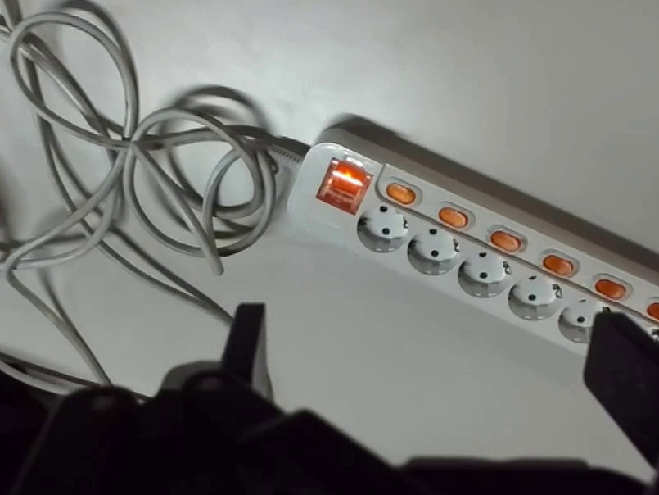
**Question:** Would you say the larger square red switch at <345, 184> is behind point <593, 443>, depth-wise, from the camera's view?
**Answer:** no

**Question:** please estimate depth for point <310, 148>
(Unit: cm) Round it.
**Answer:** Maybe 48 cm.

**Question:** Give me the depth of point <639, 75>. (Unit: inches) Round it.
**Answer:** Depth: 16 in.

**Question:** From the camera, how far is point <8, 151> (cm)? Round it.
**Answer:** The depth is 53 cm.

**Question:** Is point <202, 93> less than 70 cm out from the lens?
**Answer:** yes

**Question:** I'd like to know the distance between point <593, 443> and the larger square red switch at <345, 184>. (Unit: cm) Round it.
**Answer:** The distance is about 35 cm.

